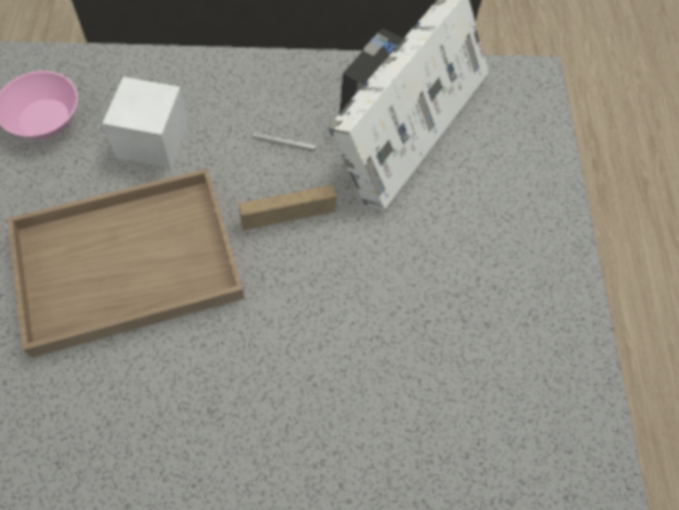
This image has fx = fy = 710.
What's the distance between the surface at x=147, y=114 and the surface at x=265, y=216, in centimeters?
12.7cm
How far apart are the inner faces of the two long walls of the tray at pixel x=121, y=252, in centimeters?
10.6cm
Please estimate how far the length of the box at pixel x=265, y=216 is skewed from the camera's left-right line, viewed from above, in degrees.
15 deg
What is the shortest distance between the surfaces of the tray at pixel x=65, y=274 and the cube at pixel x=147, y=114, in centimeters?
2.2cm
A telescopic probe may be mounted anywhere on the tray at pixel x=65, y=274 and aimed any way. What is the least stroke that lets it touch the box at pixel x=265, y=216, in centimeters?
1.4cm
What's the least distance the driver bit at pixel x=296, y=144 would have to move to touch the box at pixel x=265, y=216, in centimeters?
5.0cm
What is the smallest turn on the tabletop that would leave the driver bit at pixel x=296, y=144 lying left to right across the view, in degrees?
13 deg
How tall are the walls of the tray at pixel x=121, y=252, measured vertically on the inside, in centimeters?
1.5cm
